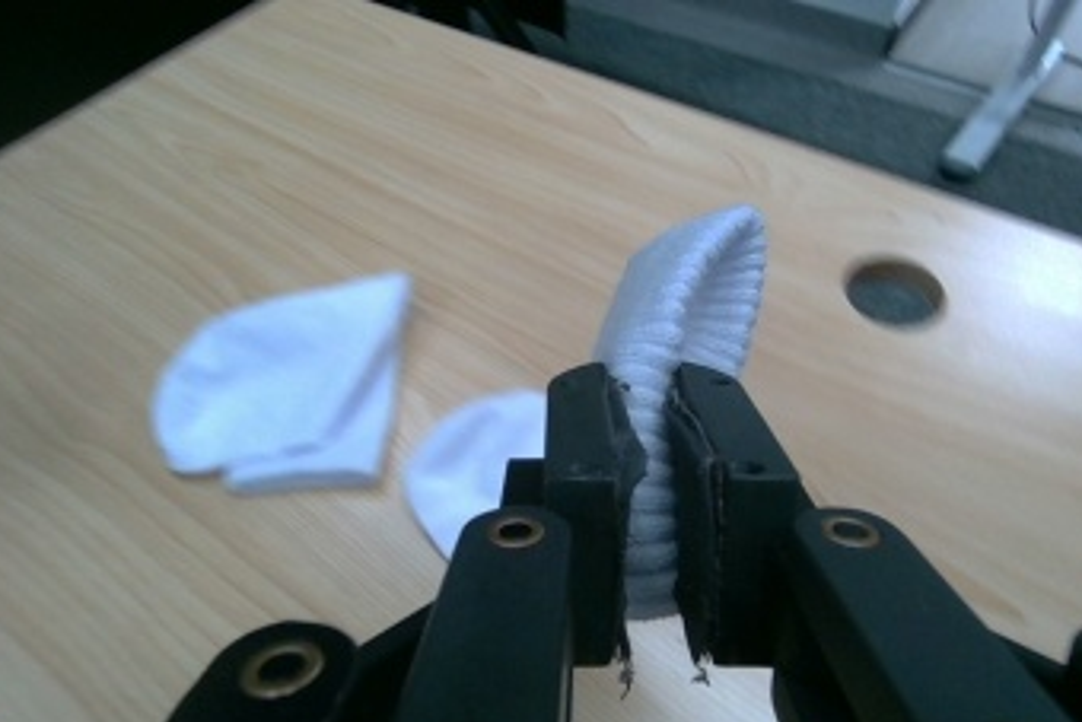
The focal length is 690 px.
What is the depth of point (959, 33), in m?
1.564
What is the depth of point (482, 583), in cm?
6.2
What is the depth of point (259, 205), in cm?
42.3
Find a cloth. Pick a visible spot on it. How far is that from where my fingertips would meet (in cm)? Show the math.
Where the fingertips would meet: at (632, 421), depth ≈ 11.2 cm
Cloth: at (278, 386), depth ≈ 32.7 cm
Ahead = object depth - fingertip depth = 32.7 - 11.2 = 21.5 cm
Right of the fingertips ≈ -15.1 cm
Down from the fingertips ≈ -0.4 cm
Total distance = √(ahead² + right² + down²) = √(21.5² + (-15.1)² + (-0.4)²) = 26.3 cm
